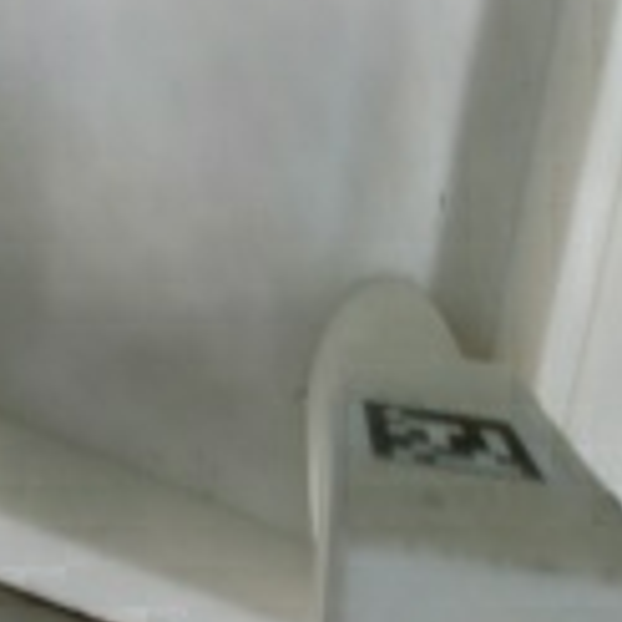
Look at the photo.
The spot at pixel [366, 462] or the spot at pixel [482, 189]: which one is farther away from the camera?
the spot at pixel [482, 189]
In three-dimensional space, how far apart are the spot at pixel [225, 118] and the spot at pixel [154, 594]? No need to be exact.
about 5 cm
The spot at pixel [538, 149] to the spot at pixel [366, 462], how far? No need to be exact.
about 8 cm
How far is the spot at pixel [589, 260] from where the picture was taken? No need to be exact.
about 13 cm
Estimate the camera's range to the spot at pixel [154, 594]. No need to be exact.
about 13 cm
